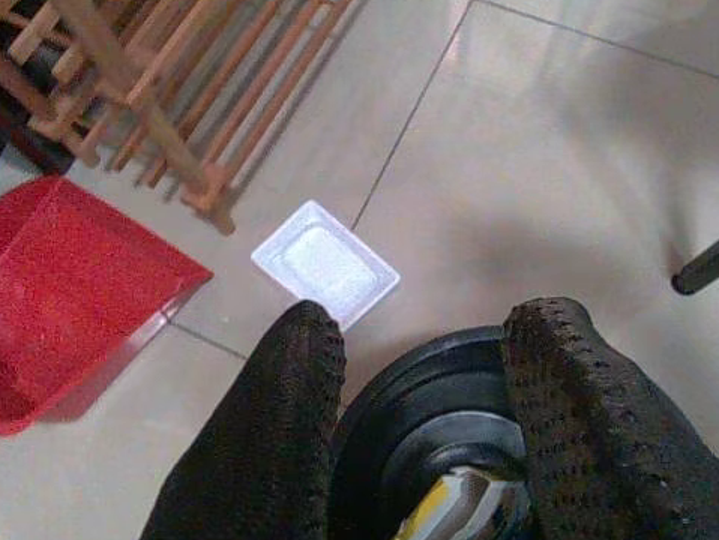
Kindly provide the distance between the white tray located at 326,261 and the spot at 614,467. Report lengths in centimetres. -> 63.0
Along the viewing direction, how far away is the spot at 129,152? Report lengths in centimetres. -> 65.4
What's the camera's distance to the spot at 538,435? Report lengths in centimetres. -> 8.4
